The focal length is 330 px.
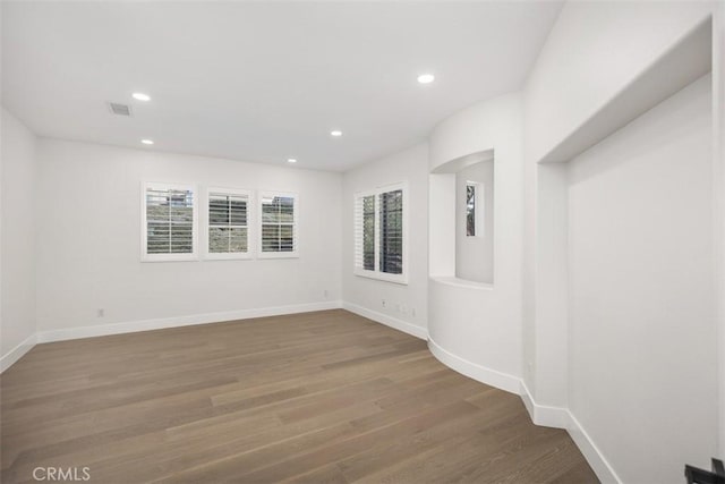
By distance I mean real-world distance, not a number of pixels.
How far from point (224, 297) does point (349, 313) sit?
2.23m

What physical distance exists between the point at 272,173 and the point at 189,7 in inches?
165

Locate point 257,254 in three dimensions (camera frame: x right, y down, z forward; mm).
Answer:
(-1883, 224, 5957)

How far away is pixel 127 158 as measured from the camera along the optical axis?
194 inches

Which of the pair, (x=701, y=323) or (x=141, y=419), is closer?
(x=701, y=323)

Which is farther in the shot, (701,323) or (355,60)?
(355,60)

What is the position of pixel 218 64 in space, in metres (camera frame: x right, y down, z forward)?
(-1.12, -1.38, 2.57)

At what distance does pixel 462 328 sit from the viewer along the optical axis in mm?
3443

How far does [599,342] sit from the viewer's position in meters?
1.97

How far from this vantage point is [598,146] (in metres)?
2.01

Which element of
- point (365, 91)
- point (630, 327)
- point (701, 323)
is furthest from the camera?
point (365, 91)

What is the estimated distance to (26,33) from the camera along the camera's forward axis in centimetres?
218

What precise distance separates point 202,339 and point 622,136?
16.3 feet

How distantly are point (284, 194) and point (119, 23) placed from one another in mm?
4146

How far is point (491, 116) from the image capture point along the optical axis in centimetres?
315

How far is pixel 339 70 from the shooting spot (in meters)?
2.66

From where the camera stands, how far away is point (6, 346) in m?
3.58

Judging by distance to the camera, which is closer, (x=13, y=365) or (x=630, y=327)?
(x=630, y=327)

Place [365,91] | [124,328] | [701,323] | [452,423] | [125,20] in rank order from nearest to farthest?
[701,323] < [125,20] < [452,423] < [365,91] < [124,328]

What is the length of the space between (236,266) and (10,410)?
3.31 m

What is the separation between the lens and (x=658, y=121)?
149cm

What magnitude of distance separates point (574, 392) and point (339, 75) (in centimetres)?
297

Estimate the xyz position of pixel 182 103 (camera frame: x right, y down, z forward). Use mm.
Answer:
(-1793, -1380, 3311)
